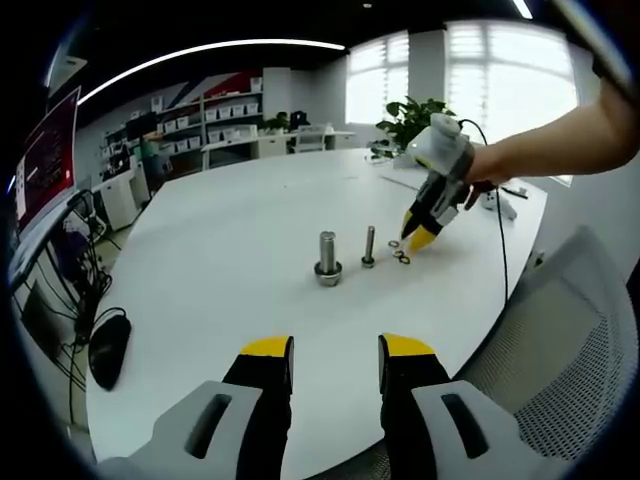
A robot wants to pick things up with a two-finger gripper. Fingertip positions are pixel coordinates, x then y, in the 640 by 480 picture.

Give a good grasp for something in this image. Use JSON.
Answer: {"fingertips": [[302, 253], [354, 260]]}

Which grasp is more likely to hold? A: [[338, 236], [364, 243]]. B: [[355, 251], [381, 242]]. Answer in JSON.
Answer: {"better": "B", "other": "finger_hits_object"}

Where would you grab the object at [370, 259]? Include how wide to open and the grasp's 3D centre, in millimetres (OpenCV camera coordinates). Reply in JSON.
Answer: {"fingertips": [[354, 244], [382, 251]], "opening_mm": 40, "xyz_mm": [49, 7, 287]}

